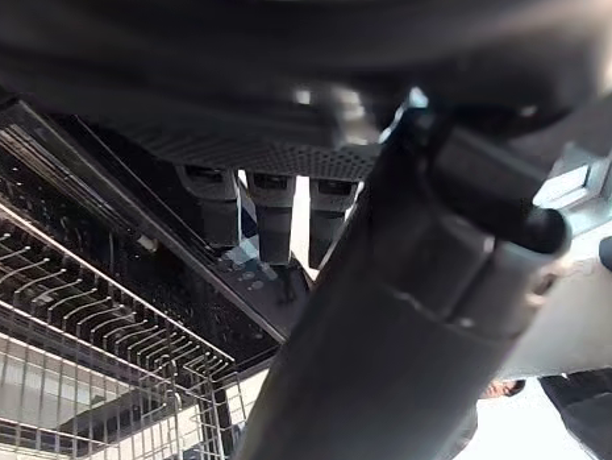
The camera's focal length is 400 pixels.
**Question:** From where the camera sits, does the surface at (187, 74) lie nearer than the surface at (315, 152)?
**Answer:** yes

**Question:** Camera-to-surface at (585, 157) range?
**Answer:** around 0.059 metres

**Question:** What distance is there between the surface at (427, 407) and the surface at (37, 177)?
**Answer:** around 0.474 metres

